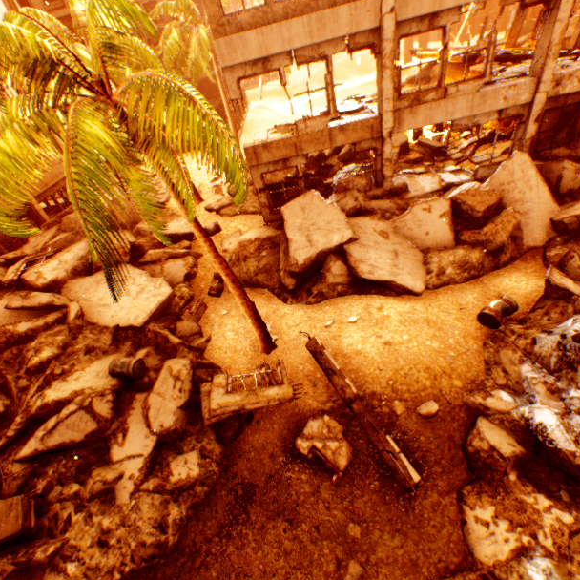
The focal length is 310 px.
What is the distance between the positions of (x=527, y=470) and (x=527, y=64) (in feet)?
47.0

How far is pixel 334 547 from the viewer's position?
5566 mm

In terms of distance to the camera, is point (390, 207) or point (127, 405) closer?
point (127, 405)

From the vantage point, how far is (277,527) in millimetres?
6014

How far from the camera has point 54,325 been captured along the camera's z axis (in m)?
10.1

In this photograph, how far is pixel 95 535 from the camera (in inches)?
247

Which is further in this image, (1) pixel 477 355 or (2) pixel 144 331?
(2) pixel 144 331

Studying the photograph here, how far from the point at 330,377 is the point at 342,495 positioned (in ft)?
7.30

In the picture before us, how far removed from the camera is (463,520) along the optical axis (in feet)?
18.0

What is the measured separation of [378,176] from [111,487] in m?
12.4

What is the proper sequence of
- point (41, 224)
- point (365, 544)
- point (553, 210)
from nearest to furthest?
point (365, 544)
point (553, 210)
point (41, 224)

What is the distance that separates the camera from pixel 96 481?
6604mm

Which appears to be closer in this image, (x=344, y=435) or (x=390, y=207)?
(x=344, y=435)

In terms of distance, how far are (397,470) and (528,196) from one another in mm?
9591

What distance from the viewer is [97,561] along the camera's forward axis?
6101mm

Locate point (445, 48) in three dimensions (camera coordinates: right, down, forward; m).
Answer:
(4.76, -7.40, 9.28)

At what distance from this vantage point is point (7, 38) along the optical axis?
13.6ft

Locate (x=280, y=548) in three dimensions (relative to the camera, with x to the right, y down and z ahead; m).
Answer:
(-0.17, 4.77, 5.75)

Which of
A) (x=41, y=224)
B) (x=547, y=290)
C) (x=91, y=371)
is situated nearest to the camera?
(x=547, y=290)

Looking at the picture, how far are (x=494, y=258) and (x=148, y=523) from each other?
11466 mm

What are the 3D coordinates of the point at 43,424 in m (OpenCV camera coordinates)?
(-6.16, 3.34, 7.57)

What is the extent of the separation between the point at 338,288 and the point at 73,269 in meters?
10.4

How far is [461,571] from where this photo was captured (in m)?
4.98
